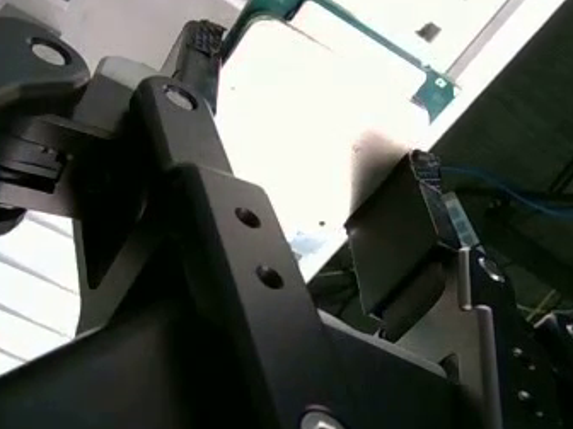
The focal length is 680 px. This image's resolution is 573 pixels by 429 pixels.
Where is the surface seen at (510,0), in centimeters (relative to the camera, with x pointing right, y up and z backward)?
(10.0, 9.6, -31.8)

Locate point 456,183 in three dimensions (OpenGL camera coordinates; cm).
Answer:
(32.1, 5.8, -131.7)

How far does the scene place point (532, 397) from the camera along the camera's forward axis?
0.320 feet

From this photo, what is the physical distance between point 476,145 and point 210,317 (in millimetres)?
1256

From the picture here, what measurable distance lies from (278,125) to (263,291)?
75mm

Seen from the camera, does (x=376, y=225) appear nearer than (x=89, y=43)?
Yes

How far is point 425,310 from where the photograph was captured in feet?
0.43

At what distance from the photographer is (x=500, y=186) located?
1304 mm

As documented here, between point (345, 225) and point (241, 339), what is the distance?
0.10 meters

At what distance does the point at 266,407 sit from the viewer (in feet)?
0.22

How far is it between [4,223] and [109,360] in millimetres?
55

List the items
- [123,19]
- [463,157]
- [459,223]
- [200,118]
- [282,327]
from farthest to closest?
[463,157]
[123,19]
[459,223]
[200,118]
[282,327]

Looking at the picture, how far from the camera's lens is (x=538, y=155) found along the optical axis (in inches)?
51.05

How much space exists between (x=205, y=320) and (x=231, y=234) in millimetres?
13

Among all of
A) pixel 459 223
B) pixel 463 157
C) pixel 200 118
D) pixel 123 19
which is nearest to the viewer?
pixel 200 118

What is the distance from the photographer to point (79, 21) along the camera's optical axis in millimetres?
310

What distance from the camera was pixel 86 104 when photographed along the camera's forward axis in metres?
0.11

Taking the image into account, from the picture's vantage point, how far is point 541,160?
130.2 cm

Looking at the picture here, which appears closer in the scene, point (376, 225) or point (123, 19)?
point (376, 225)

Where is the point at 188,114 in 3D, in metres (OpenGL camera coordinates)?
(-0.016, 0.016, -0.113)

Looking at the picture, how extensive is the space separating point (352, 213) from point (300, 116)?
30 millimetres

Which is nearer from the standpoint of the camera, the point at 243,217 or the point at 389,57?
the point at 243,217

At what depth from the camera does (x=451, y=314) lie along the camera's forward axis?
0.392 feet
